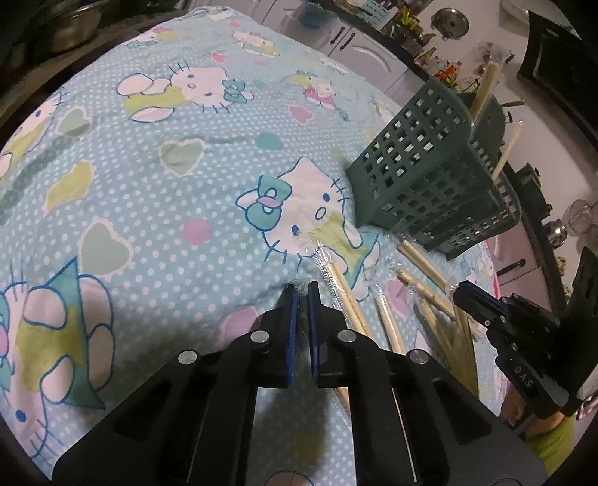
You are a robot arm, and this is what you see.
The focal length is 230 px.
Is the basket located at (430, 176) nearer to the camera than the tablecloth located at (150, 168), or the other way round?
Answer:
The tablecloth
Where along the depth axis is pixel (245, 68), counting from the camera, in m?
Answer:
0.214 meters
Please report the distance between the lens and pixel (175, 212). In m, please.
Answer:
0.107 meters
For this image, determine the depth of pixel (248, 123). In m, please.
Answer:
0.167 meters
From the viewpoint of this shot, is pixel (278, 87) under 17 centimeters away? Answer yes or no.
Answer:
No
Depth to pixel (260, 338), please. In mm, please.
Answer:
77 millimeters
